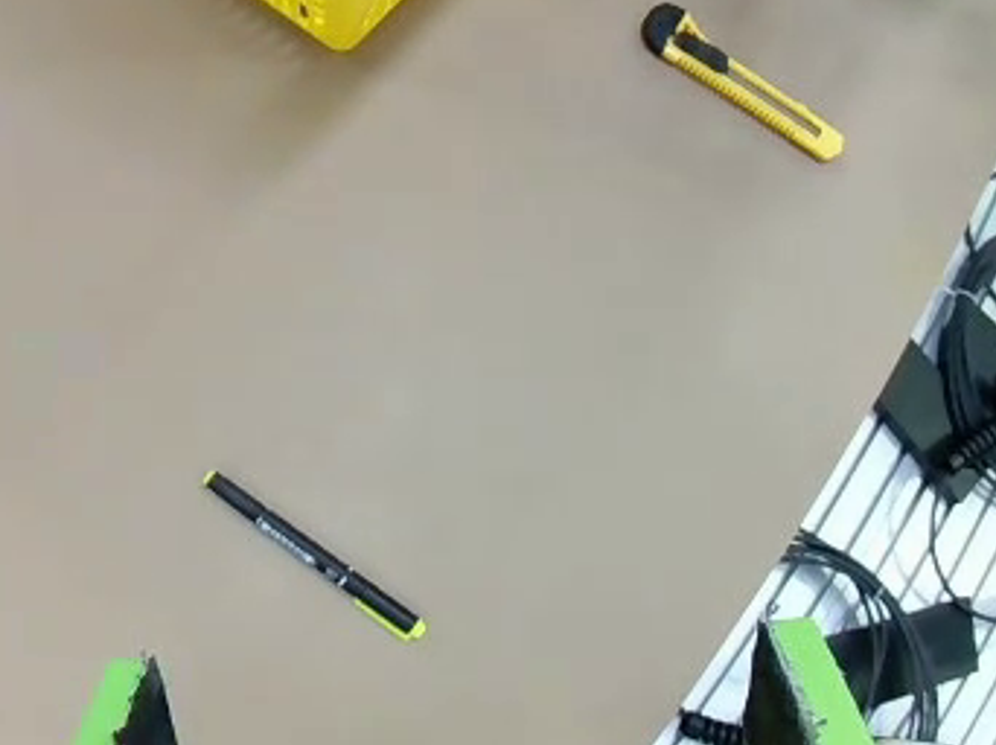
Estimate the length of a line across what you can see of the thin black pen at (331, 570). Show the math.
True span ≈ 13.5 cm
Endpoints: (205, 478), (422, 636)
Span in the image = √((422 - 205)² + (636 - 478)²) = 268 px
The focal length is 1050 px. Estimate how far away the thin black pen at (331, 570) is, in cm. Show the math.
Depth = focal length × true span / span in the image = 1050 × 13.5 / 268 = 52.9 cm
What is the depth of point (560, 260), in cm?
57.7
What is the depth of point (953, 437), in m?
0.716
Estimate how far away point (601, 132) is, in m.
0.598
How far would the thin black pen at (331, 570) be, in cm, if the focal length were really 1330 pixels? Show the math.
Depth = focal length × true span / span in the image = 1330 × 13.5 / 268 = 67.0 cm
